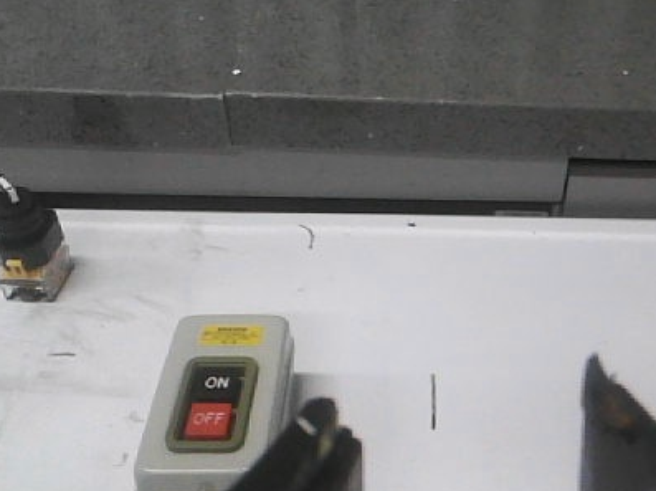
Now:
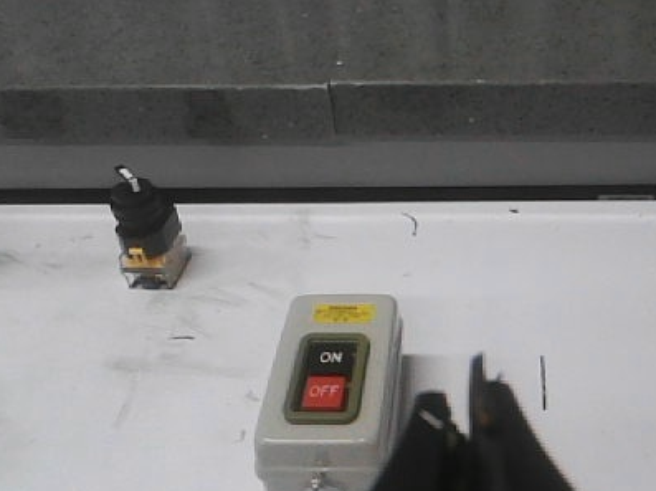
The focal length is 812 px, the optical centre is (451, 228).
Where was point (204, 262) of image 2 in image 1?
[87, 273]
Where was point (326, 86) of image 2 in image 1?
[221, 96]
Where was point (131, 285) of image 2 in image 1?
[8, 297]
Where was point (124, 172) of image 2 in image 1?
[2, 182]
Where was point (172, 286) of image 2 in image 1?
[53, 299]
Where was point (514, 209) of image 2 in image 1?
[412, 222]
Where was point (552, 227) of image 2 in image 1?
[449, 242]
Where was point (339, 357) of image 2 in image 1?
[226, 383]
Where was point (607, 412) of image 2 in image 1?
[494, 431]
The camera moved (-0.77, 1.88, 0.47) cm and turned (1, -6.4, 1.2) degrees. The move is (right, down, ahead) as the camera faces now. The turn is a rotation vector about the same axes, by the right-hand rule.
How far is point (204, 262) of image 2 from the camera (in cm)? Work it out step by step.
Match in image 1: (87, 273)
Lens distortion: small
Without the rotation = (87, 273) rotated by (-1, 6.4, -1.2) degrees = (192, 291)
Disparity in y = 291 - 262 = 29 px
Pixels from centre = 291 - 228 = 63 px
Depth = (focal length * move down - pixels from centre * move ahead) / disparity = (812 * 1.88 - 63 * 0.47) / 29 = (1526.56 - 29.61) / 29 = 1496.95 / 29 = 51.6 cm
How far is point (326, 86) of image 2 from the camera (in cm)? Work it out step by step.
Match in image 1: (221, 96)
Lens distortion: small
Without the rotation = (221, 96) rotated by (-1, 6.4, -1.2) degrees = (314, 117)
Disparity in y = 117 - 86 = 31 px
Pixels from centre = 117 - 228 = -111 px
Depth = (focal length * move down - pixels from centre * move ahead) / disparity = (812 * 1.88 - (-111) * 0.47) / 31 = (1526.56 - (-52.17)) / 31 = 1578.73 / 31 = 50.9 cm
